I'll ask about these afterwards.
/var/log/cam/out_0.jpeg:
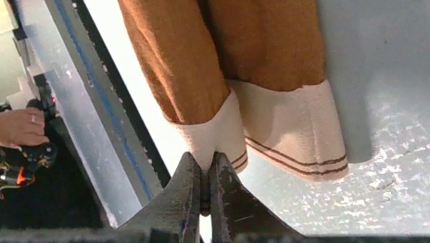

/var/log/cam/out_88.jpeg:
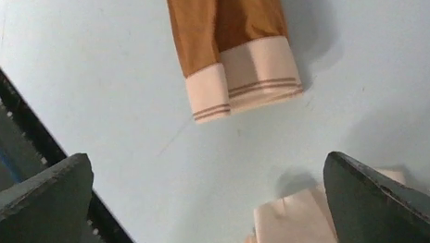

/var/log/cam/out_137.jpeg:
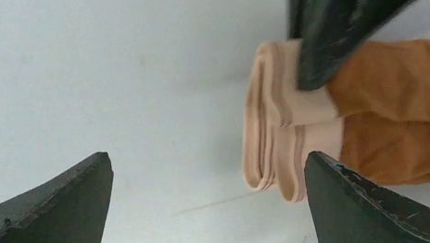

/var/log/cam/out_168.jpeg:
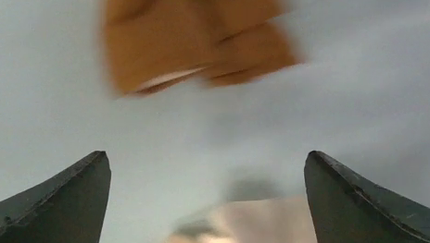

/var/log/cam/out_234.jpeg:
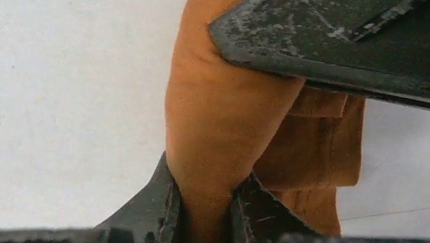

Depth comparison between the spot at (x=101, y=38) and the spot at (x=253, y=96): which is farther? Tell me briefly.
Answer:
It's the spot at (x=101, y=38).
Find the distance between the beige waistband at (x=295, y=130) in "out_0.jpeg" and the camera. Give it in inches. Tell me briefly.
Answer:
5.8 in from the camera.
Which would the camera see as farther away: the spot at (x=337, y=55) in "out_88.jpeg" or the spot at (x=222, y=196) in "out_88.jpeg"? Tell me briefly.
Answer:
I'd go with the spot at (x=222, y=196) in "out_88.jpeg".
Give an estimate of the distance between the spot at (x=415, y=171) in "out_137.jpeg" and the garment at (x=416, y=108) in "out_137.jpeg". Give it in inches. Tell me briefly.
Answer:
That's roughly 1.6 in.
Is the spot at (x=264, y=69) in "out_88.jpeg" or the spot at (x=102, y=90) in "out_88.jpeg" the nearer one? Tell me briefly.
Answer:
The closer one is the spot at (x=264, y=69) in "out_88.jpeg".
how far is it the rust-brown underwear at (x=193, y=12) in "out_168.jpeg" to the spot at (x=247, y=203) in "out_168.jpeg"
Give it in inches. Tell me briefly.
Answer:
I get 4.6 in.
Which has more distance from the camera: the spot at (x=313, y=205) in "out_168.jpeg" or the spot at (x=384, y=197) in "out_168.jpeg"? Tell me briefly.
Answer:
I think the spot at (x=313, y=205) in "out_168.jpeg".
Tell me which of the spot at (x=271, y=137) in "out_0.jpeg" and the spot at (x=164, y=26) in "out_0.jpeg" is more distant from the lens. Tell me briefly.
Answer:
The spot at (x=271, y=137) in "out_0.jpeg" is further.
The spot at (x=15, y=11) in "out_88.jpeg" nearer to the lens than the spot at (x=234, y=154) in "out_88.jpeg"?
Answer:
no
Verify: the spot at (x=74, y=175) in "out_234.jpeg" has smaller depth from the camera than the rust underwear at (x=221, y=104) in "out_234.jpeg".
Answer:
no
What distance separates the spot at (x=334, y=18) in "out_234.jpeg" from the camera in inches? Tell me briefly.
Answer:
It's roughly 3.8 in from the lens.
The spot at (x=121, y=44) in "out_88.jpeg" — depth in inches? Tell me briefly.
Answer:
The spot at (x=121, y=44) in "out_88.jpeg" sits about 14.4 in away.
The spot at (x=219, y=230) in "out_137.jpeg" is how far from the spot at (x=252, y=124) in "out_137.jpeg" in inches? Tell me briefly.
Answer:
I get 2.8 in.
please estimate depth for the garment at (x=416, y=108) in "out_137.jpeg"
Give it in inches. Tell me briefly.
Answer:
Close to 9.6 in.
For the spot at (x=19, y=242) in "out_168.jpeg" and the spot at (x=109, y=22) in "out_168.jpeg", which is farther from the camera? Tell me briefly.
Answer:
the spot at (x=109, y=22) in "out_168.jpeg"
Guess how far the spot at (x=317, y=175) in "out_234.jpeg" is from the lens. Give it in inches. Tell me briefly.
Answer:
The depth is 6.3 in.
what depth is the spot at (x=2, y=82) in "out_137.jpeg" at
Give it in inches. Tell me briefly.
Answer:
Depth: 8.4 in.
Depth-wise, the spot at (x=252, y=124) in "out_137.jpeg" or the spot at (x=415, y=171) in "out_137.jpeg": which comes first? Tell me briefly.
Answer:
Pretty sure it's the spot at (x=252, y=124) in "out_137.jpeg".
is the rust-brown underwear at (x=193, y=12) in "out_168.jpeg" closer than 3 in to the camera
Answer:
no
